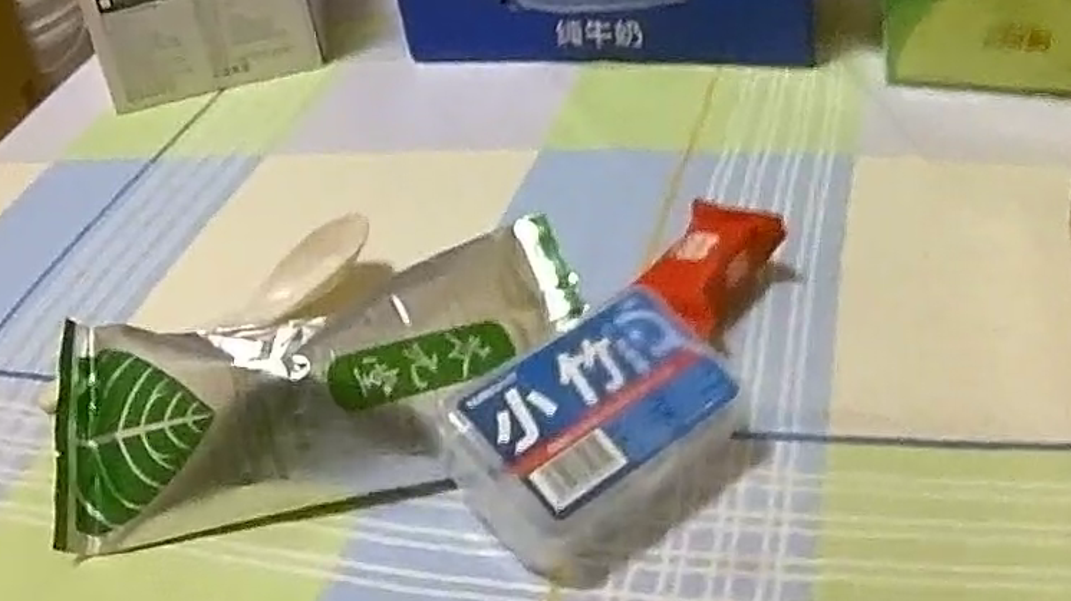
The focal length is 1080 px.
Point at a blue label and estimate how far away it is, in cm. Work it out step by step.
Pixel: (597, 402)
Opposite edges: (555, 338), (641, 467)
Span in the image = √((641 − 555)² + (467 − 338)²) = 155 px
True span ≈ 4.8 cm
Distance = focal length × true span ÷ span in the image = 1080 × 4.8 ÷ 155 = 33.4 cm
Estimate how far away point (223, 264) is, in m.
0.47
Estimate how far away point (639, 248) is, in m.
0.43
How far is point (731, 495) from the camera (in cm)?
32.6
